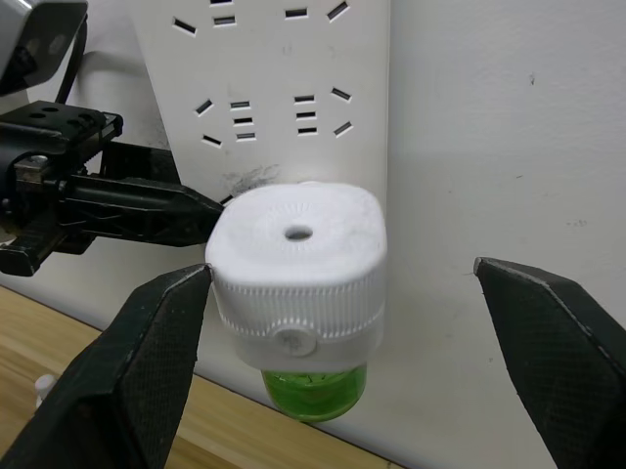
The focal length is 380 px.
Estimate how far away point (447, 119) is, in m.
0.175
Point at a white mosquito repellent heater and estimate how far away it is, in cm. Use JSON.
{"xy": [298, 258], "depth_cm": 10.8}
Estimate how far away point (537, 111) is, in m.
0.161
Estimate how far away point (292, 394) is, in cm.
14.3
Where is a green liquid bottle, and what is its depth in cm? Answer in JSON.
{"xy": [315, 392], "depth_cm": 14.0}
